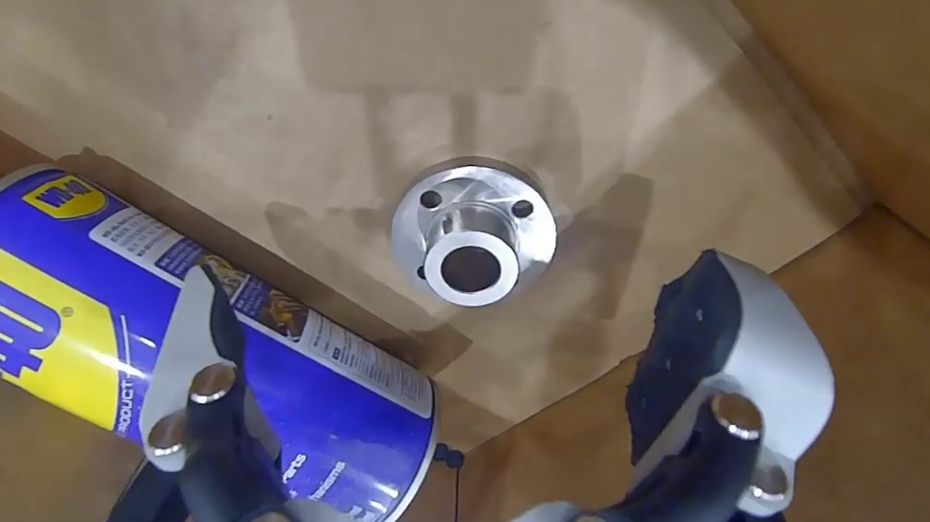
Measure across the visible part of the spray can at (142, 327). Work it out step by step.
Actual size ≈ 5.9 cm
Opposite edges: (95, 423), (187, 239)
Apparent size = √((187 − 95)² + (423 − 239)²) = 206 px
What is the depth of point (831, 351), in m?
0.12
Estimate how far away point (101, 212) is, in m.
0.13
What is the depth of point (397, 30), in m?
0.12
